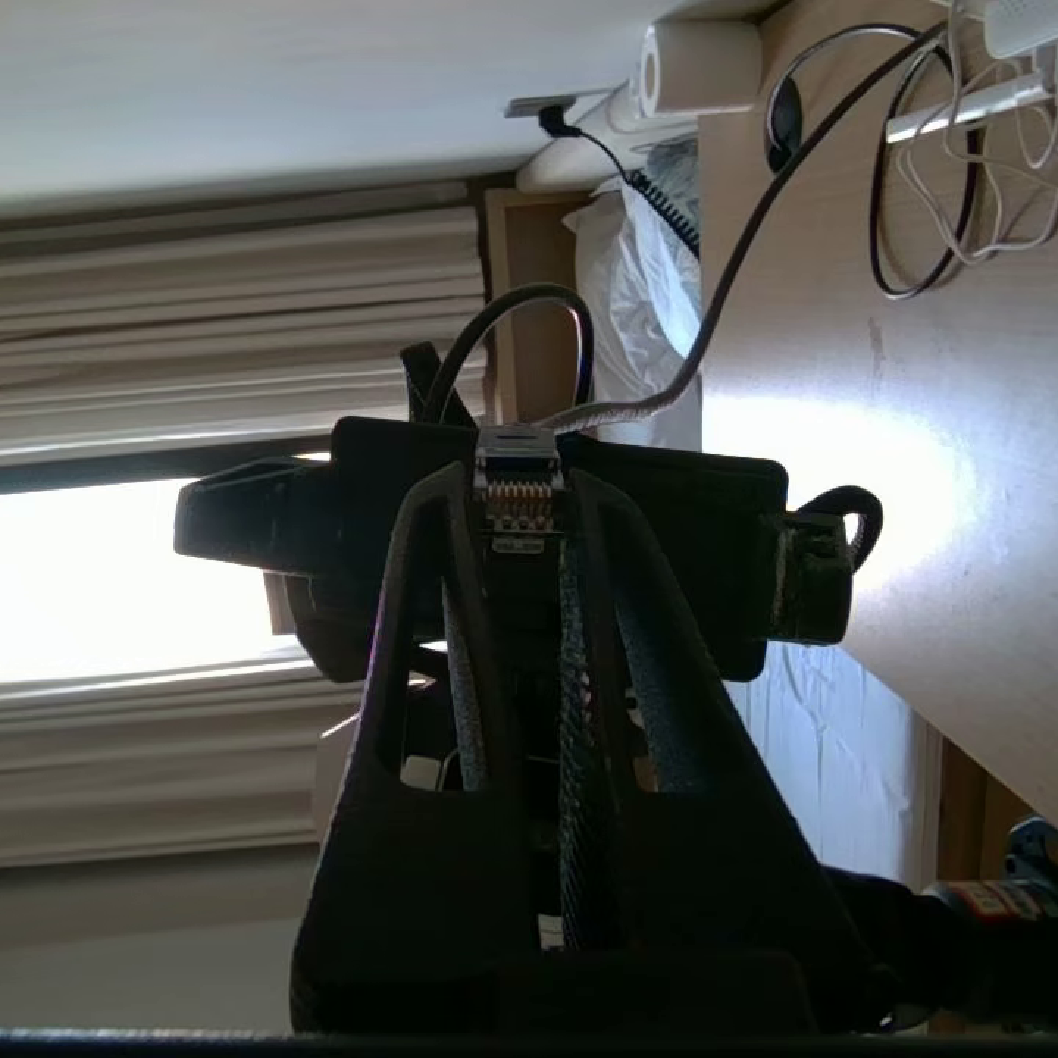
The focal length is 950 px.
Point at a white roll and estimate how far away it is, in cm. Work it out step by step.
Location: (700, 63)
Opposite edges: (639, 67), (760, 67)
Apparent span = 760 − 639 = 121 px
True span ≈ 11.1 cm
Depth = focal length × true span / apparent span = 950 × 11.1 / 121 = 87.1 cm
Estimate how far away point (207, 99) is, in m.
1.084
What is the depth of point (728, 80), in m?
0.880
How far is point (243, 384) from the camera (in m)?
2.250
